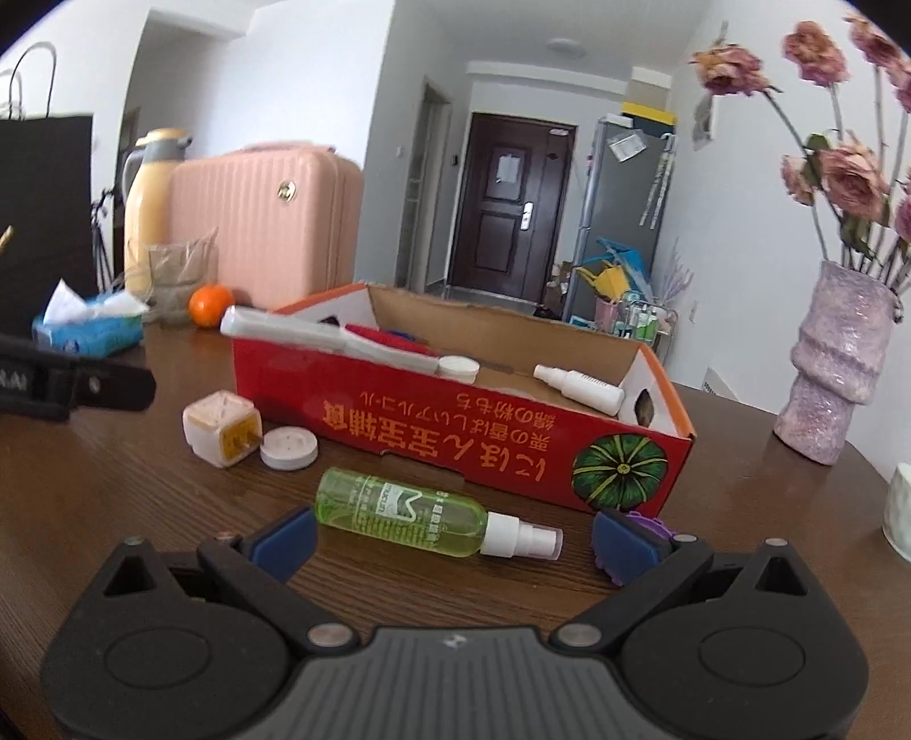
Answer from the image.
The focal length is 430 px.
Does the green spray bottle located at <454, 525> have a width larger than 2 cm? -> Yep
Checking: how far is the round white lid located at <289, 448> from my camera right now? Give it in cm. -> 26.6 cm
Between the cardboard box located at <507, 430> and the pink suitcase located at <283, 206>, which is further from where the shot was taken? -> The pink suitcase
